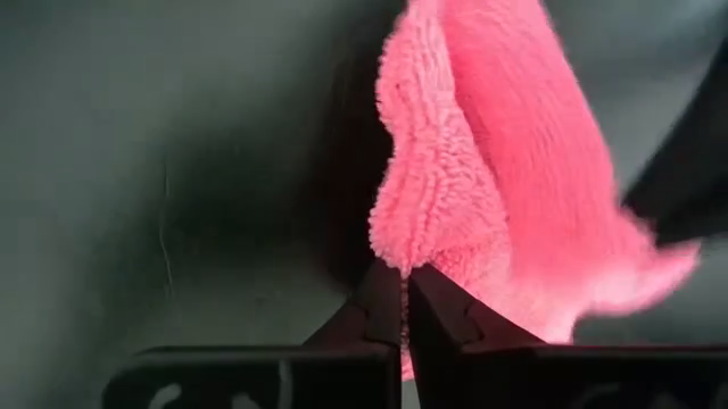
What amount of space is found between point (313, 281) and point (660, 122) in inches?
8.30

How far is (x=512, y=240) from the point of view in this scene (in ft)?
0.446

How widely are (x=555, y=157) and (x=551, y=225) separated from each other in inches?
1.00

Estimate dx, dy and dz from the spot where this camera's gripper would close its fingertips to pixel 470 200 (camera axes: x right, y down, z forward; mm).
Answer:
(24, -22, 11)

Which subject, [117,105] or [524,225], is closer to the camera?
[117,105]

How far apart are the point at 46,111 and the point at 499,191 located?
0.145 m

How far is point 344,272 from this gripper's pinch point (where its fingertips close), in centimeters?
4.5

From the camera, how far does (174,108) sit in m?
0.118

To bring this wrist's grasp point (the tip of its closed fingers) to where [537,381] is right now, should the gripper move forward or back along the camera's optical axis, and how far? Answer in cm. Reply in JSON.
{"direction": "back", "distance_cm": 7.3}

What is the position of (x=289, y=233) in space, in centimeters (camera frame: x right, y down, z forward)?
(-2.9, 1.0, 13.9)

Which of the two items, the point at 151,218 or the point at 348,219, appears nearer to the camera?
the point at 151,218

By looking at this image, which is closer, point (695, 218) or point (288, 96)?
point (695, 218)

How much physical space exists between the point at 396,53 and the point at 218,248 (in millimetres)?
89

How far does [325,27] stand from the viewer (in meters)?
0.134

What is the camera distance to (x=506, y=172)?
0.133m

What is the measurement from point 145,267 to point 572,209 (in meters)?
0.153

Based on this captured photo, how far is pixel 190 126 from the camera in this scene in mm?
121

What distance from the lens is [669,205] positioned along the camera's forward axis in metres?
0.097

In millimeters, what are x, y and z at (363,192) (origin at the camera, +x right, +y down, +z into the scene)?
(-1, -6, 148)

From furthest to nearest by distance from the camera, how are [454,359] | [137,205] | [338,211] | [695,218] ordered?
[338,211] → [137,205] → [695,218] → [454,359]

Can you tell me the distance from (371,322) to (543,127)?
103 mm

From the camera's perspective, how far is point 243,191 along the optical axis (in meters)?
0.131

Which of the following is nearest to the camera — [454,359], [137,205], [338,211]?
[454,359]

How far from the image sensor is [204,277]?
12.9 cm

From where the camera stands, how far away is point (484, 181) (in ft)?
0.418

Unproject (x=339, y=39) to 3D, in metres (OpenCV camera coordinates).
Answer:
(-0.010, -0.063, 0.137)

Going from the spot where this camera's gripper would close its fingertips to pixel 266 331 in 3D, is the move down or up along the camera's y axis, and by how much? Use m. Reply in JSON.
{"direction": "down", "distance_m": 0.028}
